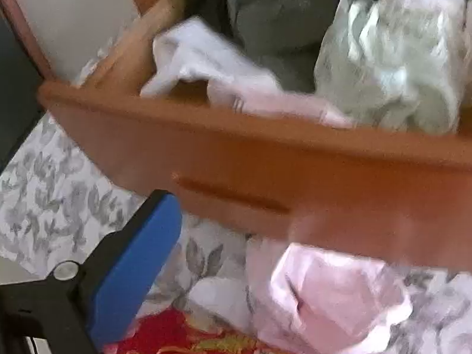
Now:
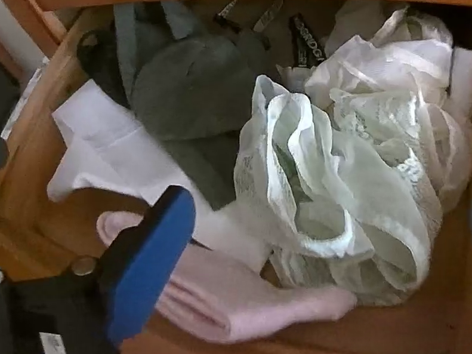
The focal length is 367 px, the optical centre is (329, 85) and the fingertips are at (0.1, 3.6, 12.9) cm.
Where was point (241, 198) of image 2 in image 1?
[319, 87]
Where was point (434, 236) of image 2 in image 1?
[459, 96]
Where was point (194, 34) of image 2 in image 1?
out of view
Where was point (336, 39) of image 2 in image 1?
out of view
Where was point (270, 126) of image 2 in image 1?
[350, 21]
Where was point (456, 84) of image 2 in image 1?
[469, 21]
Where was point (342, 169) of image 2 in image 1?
[396, 52]
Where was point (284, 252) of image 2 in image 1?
[353, 111]
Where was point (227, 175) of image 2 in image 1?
[306, 75]
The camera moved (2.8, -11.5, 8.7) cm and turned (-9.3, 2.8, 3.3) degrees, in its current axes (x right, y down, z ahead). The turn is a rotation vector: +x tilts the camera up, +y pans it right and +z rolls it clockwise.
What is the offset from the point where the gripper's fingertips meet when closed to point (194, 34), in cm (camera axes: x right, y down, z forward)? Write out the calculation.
In image 1: out of view, so can't triangulate
Depth by eye ≈ 26.5 cm
Right of the camera ≈ -10.3 cm
Down from the camera ≈ -3.9 cm
Offset = (right, down, depth) − fingertips = (-10.3, -3.9, 26.5) − (0.1, 3.6, 12.9) = (-10.4, -7.5, 13.6) cm
Between the fingers? no
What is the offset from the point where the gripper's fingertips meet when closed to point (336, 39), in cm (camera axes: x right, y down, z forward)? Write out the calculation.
In image 1: out of view, so can't triangulate
Depth by eye ≈ 26.6 cm
Right of the camera = (x − centre x) × depth / focal length = (336 − 329) × 26.6 / 367 = 0.5 cm
Down from the camera = (y − centre y) × depth / focal length = (39 − 85) × 26.6 / 367 = -3.3 cm
Offset = (right, down, depth) − fingertips = (0.5, -3.3, 26.6) − (0.1, 3.6, 12.9) = (0.4, -6.9, 13.7) cm
Between the fingers? no
